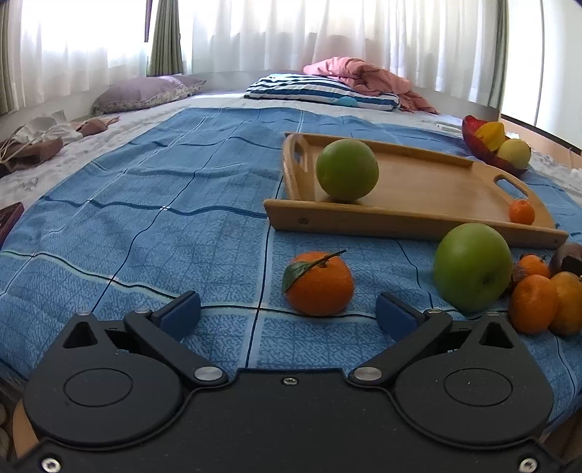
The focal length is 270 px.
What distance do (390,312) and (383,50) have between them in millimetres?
1851

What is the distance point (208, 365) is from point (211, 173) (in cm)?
28.3

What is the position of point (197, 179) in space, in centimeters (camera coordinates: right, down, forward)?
(-11.0, -5.9, 30.6)

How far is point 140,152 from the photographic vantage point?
392 mm

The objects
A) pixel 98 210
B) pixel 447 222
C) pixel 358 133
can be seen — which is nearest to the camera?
pixel 447 222

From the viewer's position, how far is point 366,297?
16.3 cm

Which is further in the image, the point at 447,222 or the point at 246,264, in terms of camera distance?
the point at 447,222

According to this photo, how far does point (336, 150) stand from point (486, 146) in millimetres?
558

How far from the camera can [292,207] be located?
210 mm

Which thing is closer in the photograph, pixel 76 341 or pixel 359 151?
pixel 76 341

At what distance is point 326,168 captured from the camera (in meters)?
0.236

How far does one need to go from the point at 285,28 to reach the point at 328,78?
606 mm

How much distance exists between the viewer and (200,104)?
0.989 m

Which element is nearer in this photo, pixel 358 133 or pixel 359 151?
pixel 359 151

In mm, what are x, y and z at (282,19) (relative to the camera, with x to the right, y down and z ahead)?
(-48, -1319, 1327)

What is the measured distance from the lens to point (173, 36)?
1.259 metres

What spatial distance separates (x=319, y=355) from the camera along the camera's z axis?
0.125 m

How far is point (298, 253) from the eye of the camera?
0.649 ft

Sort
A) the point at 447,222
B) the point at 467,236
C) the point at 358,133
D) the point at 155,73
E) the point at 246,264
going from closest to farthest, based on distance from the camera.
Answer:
the point at 467,236
the point at 246,264
the point at 447,222
the point at 358,133
the point at 155,73

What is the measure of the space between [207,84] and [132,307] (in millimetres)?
1803

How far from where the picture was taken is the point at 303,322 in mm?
141

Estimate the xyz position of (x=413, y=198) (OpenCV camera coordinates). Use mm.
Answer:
(139, -35, 284)

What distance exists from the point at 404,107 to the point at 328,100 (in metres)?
0.476
